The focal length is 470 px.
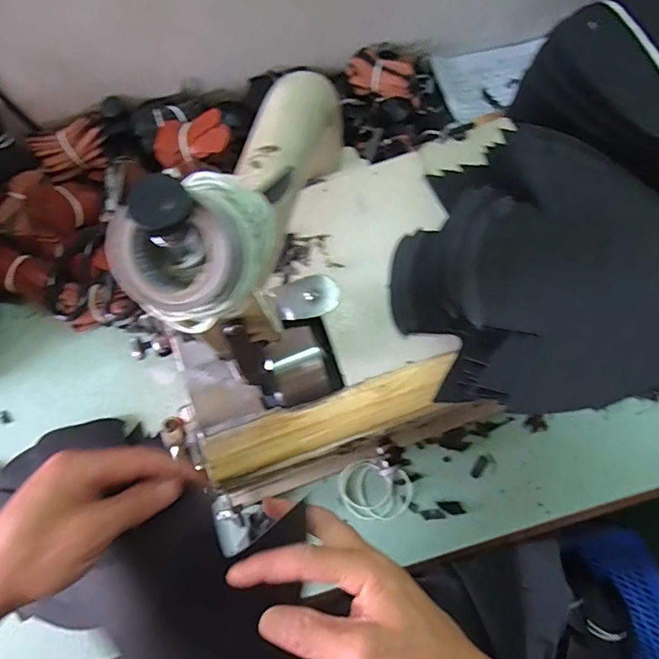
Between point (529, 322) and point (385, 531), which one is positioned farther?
point (385, 531)

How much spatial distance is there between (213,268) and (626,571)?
1118 mm

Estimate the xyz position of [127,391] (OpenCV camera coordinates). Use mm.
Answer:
(-217, 67, 512)

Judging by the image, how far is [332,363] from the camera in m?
0.378

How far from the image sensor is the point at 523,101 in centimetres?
51.6

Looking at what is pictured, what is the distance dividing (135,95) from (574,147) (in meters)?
0.438

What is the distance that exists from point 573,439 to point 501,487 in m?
0.093

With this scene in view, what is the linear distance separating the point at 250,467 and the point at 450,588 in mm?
269

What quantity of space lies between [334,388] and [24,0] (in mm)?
398

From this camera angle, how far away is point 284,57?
0.509 metres

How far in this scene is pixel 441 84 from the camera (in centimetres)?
57.3

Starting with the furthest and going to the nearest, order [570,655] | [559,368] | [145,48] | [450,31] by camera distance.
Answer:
1. [570,655]
2. [450,31]
3. [145,48]
4. [559,368]

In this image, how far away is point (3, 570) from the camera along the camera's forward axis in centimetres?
25.8

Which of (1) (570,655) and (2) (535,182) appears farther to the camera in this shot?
(1) (570,655)

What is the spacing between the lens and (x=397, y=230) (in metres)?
0.395

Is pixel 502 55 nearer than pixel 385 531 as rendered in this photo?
No

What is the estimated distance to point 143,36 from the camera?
0.454m

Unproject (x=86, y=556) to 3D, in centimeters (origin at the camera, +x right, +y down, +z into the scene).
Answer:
(-13.9, 13.0, 27.2)

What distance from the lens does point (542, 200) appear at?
0.344 metres

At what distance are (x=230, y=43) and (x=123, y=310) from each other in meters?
0.295

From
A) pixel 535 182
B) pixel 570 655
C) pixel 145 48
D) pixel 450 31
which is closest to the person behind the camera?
pixel 535 182

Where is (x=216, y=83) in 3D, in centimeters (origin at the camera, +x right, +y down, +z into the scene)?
(-12.5, -27.3, 53.2)

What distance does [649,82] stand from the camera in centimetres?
44.9
